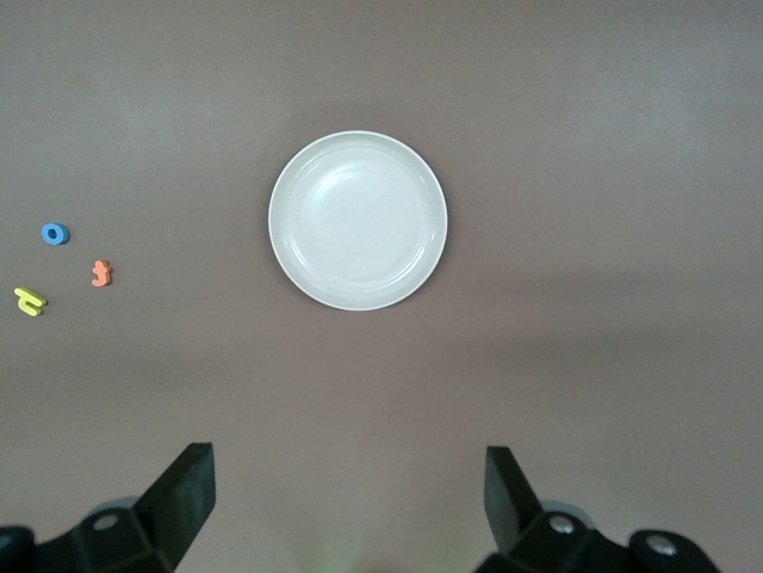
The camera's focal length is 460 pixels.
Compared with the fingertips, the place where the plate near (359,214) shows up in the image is higher.
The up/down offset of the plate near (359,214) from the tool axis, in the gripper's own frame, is 0.10 m up.
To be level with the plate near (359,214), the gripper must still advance 0.38 m.
